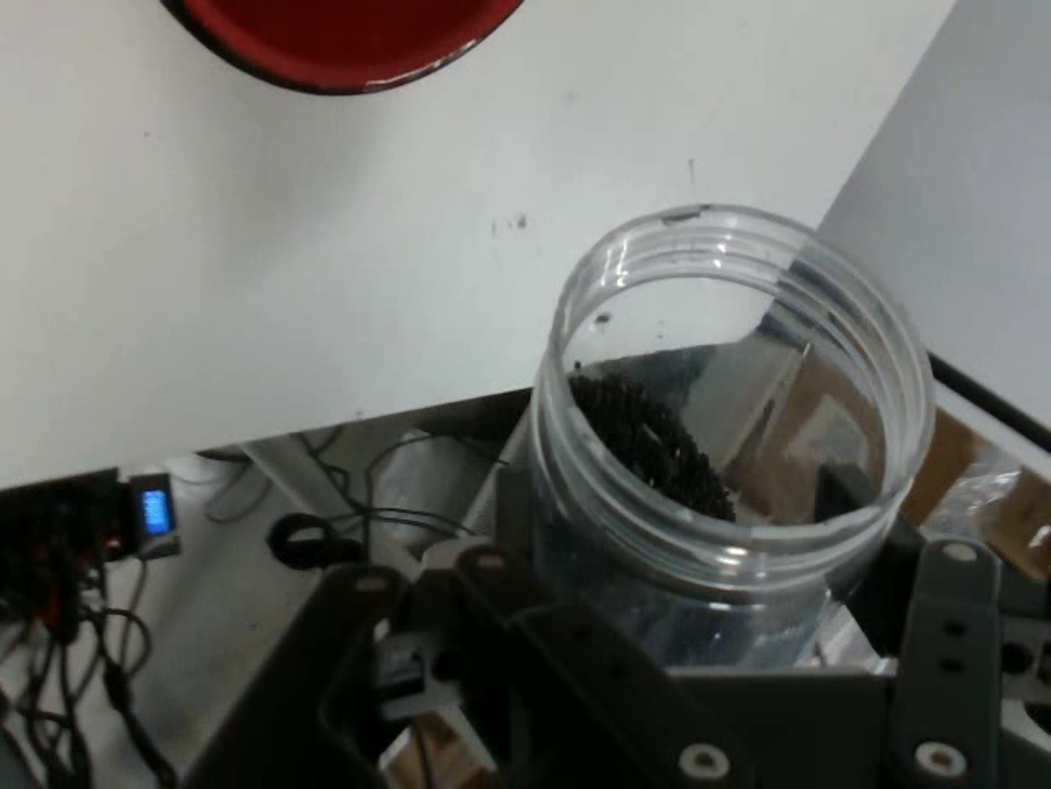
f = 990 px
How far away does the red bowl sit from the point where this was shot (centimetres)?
24.8 cm

